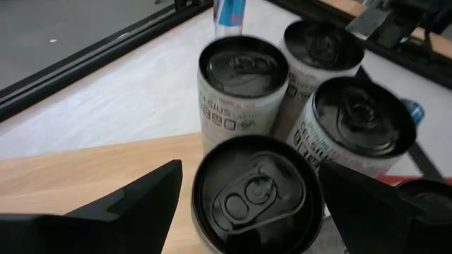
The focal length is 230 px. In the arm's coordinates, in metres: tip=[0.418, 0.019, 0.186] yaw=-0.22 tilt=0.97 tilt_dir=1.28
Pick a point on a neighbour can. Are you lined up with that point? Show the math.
Neighbour can: at (244, 66)
Where the gripper would land if lowered straight down: (249, 169)
Error right in the image ≈ -0.001 m
Error up in the image ≈ 0.060 m
Image right, in the arm's axes = (cos(yaw), sin(yaw)) = (cos(-0.22), sin(-0.22)) = (0.976, -0.218)
Image up, in the arm's axes = (-sin(yaw), cos(yaw)) = (0.218, 0.976)
Move = error right × image right + error up × image up = -0.001 × (0.976, -0.218) + 0.060 × (0.218, 0.976) = (0.012, 0.059) m
New position = tip + move = (0.418, 0.019) + (0.012, 0.059) = (0.430, 0.078) m
Distance to move = √(0.012² + 0.059²) = 0.060 m
Lined up (within 0.02 m)? 0.060 ≥ 0.02, so no
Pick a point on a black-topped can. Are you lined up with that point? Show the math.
Black-topped can: at (258, 204)
Where the gripper would land if lowered straight down: (249, 169)
Error right in the image ≈ 0.001 m
Error up in the image ≈ -0.019 m
Image right, in the arm's axes = (cos(yaw), sin(yaw)) = (cos(-0.22), sin(-0.22)) = (0.976, -0.218)
Image up, in the arm's axes = (-sin(yaw), cos(yaw)) = (0.218, 0.976)
Move = error right × image right + error up × image up = 0.001 × (0.976, -0.218) + (-0.019) × (0.218, 0.976) = (-0.003, -0.019) m
New position = tip + move = (0.418, 0.019) + (-0.003, -0.019) = (0.415, 0.000) m
Distance to move = √((-0.003)² + (-0.019)²) = 0.019 m
Lined up (within 0.02 m)? 0.019 < 0.02, so yes
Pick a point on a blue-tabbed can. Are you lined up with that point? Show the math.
Blue-tabbed can: at (234, 13)
Where the gripper would land if lowered straight down: (249, 169)
Error right in the image ≈ 0.010 m (measured in the arm's xy plane; from this camera angle, the point appears left of the landing spot)
Error up in the image ≈ 0.316 m
Image right, in the arm's axes = (cos(yaw), sin(yaw)) = (cos(-0.22), sin(-0.22)) = (0.976, -0.218)
Image up, in the arm's axes = (-sin(yaw), cos(yaw)) = (0.218, 0.976)
Move = error right × image right + error up × image up = 0.010 × (0.976, -0.218) + 0.316 × (0.218, 0.976) = (0.079, 0.306) m
New position = tip + move = (0.418, 0.019) + (0.079, 0.306) = (0.497, 0.325) m
Distance to move = √(0.079² + 0.306²) = 0.316 m
Lined up (within 0.02 m)? 0.316 ≥ 0.02, so no
